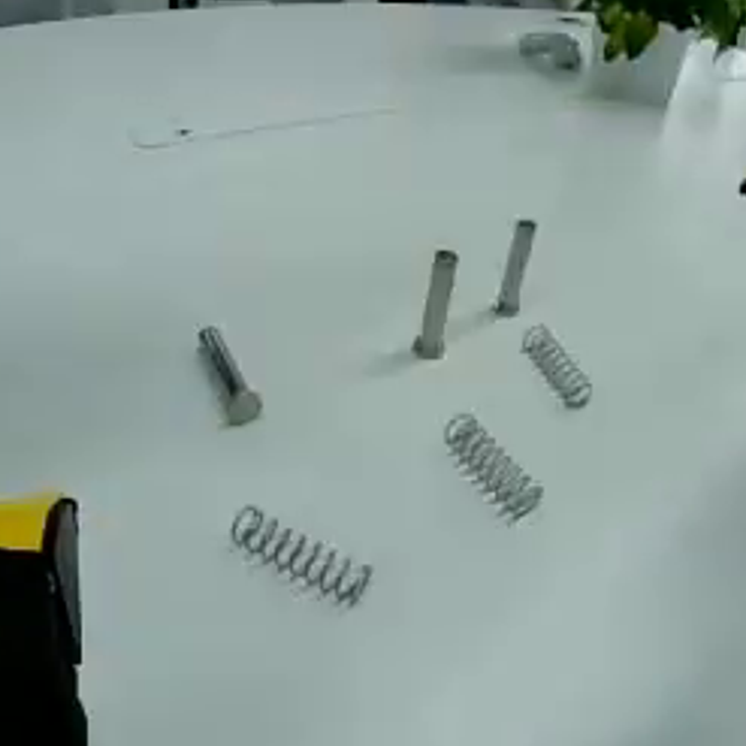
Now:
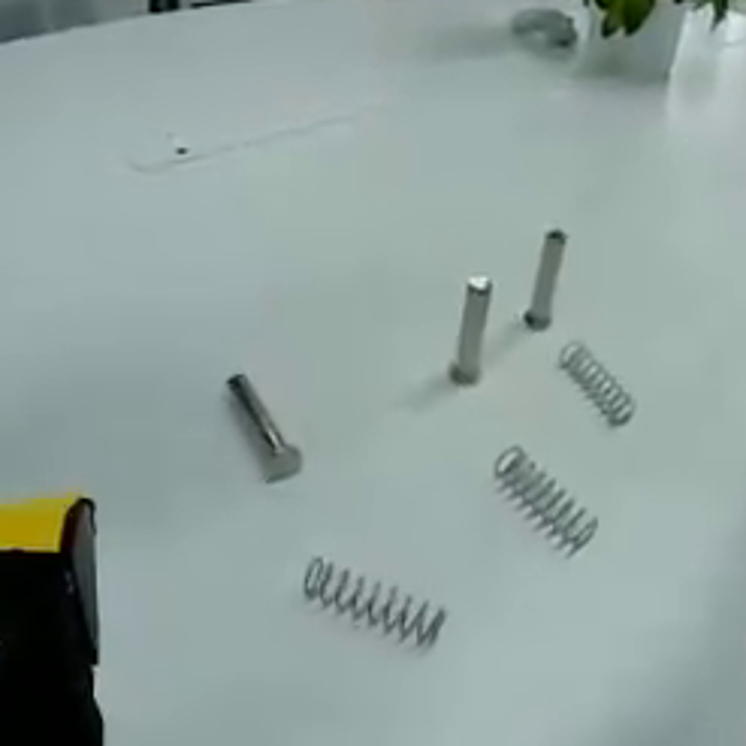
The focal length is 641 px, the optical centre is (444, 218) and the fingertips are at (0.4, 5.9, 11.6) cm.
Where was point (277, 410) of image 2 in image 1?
[242, 361]
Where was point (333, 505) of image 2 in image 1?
[286, 454]
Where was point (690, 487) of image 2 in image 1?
[645, 471]
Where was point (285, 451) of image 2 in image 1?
[246, 396]
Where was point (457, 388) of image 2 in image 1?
[420, 361]
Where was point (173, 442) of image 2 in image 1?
[139, 391]
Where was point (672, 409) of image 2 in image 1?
[632, 398]
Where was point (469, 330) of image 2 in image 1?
[435, 304]
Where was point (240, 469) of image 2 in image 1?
[200, 412]
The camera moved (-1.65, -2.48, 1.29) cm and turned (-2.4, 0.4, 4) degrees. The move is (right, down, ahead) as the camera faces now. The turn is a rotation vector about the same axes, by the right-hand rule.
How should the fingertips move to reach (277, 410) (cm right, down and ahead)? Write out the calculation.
Match in image 1: (242, 361)
Lens distortion: small
Corrected for the turn = (242, 361) rotated by (2.4, -0.4, -4) degrees = (248, 347)
Parallax in y = 347 - 410 = -63 px
Pixels from centre = 347 - 218 = 129 px
Depth = (focal length * move down - pixels from centre * move ahead) / parallax = (641 * (-2.48) - 129 * 1.29) / (-63) = (-1589.68 - 166.41) / (-63) = -1756.09 / (-63) = 27.9 cm
Right of the camera ~ -7.7 cm
Down from the camera ~ 8.9 cm
Offset = (right, down, depth) - fingertips = (-7.7, 8.9, 27.9) - (0.4, 5.9, 11.6) = (-8.1, 3.0, 16.3) cm
Between the fingers? no
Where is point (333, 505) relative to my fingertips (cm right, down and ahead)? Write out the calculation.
Match in image 1: (286, 454)
Lens distortion: too large to triangulate
Depth by eye ~ 24.3 cm
Right of the camera ~ -4.5 cm
Down from the camera ~ 11.9 cm
Offset = (right, down, depth) - fingertips = (-4.5, 11.9, 24.3) - (0.4, 5.9, 11.6) = (-4.9, 6.0, 12.7) cm
Between the fingers? no
